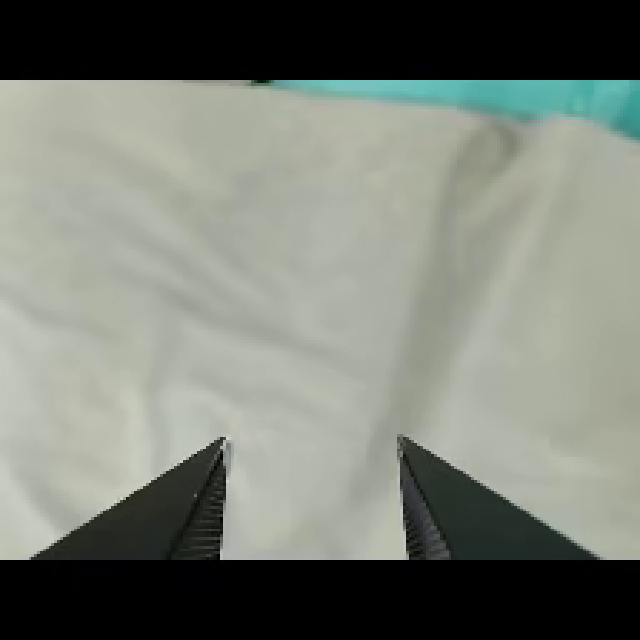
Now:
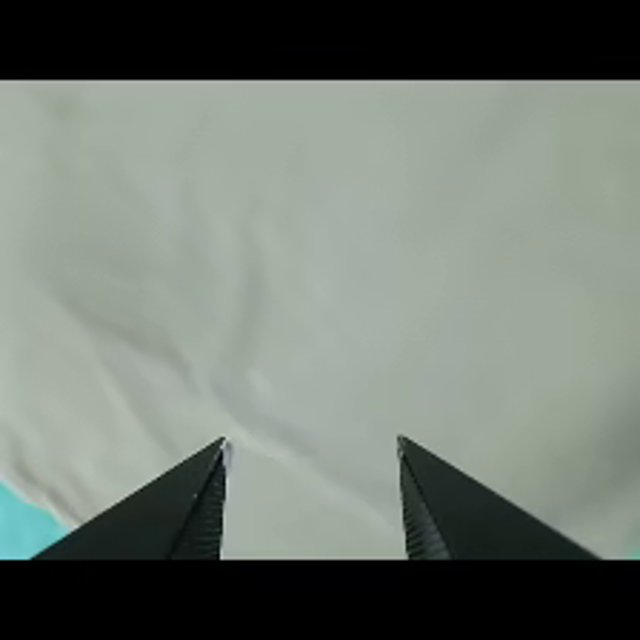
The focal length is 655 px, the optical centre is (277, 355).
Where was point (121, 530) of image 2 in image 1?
on the gripper
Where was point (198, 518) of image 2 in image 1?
on the gripper
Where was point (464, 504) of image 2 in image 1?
on the gripper
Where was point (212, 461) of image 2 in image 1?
on the gripper
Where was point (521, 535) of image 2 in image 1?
on the gripper
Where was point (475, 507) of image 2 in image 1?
on the gripper
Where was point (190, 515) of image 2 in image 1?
on the gripper
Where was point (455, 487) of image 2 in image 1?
on the gripper
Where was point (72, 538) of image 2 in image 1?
on the gripper
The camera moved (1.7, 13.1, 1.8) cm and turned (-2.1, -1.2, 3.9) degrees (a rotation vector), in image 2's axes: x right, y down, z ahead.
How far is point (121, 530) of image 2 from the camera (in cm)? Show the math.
Match in image 1: it moves with the camera, so can't triangulate
Depth by eye ≈ 11.3 cm
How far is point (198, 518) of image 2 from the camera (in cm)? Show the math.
Match in image 1: it moves with the camera, so can't triangulate
Depth by eye ≈ 13.5 cm
